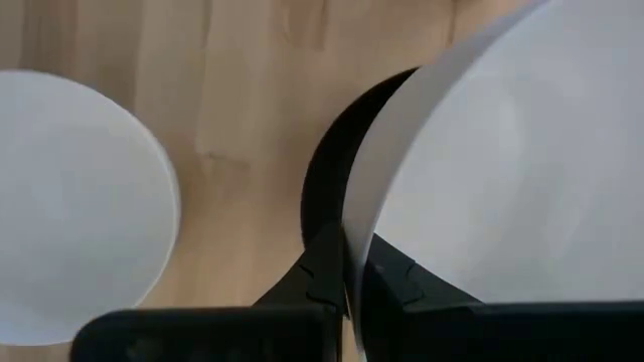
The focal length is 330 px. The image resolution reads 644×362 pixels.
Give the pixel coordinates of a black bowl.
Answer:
(327,181)

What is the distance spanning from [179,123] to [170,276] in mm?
118

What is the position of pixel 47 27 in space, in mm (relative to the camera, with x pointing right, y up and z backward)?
(-190, 106, -226)

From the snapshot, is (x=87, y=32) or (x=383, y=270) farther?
(x=87, y=32)

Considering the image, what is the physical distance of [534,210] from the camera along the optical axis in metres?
0.14

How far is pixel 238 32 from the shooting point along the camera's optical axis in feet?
0.79

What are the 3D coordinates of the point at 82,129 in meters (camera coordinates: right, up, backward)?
(-0.166, 0.035, -0.226)

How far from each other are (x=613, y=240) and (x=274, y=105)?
0.699 ft

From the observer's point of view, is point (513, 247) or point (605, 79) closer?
point (605, 79)

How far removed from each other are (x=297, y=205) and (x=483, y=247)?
0.488 ft

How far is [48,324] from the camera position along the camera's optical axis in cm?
20.2

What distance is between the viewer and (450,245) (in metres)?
0.14

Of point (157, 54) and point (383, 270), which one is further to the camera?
point (157, 54)

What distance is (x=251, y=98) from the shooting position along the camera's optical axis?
24.8 cm

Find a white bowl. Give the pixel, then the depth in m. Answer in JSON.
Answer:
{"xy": [503, 160], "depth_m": 0.132}

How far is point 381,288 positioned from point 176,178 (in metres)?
0.22

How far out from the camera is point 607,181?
13.7cm

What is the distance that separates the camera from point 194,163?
24.8cm

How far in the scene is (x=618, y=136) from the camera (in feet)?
0.42
